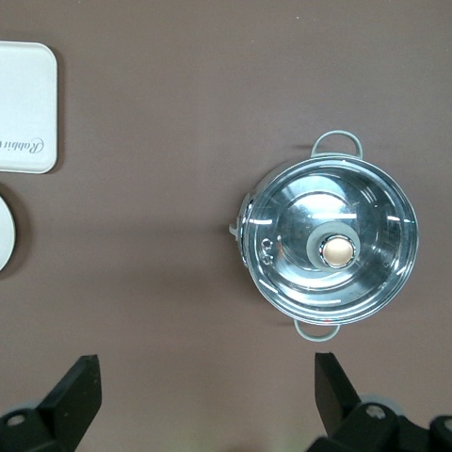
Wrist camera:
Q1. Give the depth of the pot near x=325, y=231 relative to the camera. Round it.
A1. 48 cm

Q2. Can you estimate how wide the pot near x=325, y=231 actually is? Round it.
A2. 24 cm

